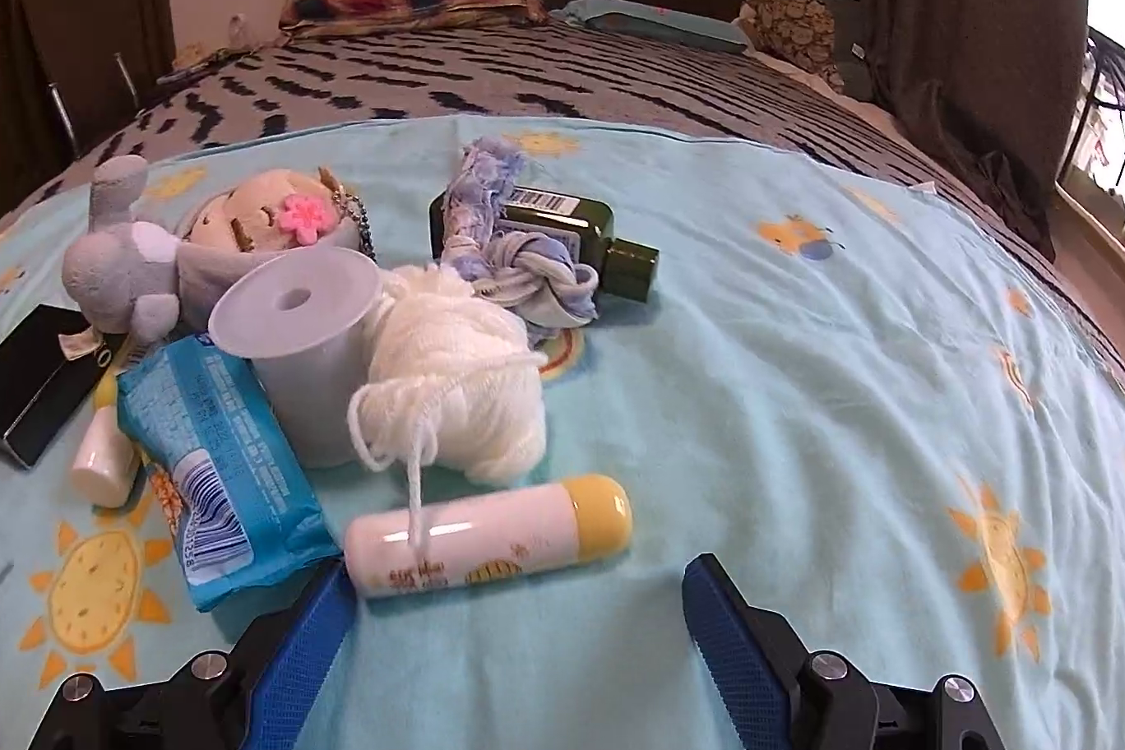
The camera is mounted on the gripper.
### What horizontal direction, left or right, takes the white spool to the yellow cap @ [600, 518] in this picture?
right

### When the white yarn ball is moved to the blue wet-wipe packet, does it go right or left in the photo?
left

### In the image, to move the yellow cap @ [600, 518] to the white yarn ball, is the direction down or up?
up

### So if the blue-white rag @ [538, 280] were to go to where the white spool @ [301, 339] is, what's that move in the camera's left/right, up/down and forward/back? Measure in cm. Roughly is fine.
left: 6, down: 2, back: 3

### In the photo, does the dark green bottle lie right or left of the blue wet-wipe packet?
right

